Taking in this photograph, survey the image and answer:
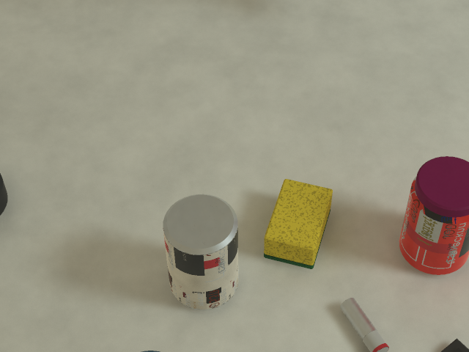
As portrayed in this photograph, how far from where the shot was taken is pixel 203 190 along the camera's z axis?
106.5 centimetres

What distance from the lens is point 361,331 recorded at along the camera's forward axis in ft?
3.045

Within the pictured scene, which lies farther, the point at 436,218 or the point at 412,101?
the point at 412,101

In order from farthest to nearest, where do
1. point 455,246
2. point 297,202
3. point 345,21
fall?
1. point 345,21
2. point 297,202
3. point 455,246

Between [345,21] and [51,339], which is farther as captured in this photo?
[345,21]

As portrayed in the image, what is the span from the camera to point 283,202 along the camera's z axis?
3.291 feet

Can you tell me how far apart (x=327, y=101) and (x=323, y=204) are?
19.8 centimetres

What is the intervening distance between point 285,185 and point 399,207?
0.137 metres

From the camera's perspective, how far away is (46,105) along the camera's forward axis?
115.3 cm

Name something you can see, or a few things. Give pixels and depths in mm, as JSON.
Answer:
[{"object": "battery", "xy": [363, 326], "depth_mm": 928}, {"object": "sponge", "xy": [297, 224], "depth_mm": 985}]

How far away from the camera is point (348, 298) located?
94.9 centimetres

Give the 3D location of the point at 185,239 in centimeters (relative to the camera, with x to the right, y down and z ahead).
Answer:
(-4.8, 6.1, 88.6)

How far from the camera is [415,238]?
95.4cm

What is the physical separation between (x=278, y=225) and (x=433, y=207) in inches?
6.69

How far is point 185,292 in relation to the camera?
941 mm

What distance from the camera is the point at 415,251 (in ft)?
3.178

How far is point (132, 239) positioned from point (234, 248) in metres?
0.160

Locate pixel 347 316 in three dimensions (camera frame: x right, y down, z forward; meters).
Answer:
(0.117, 0.145, 0.943)
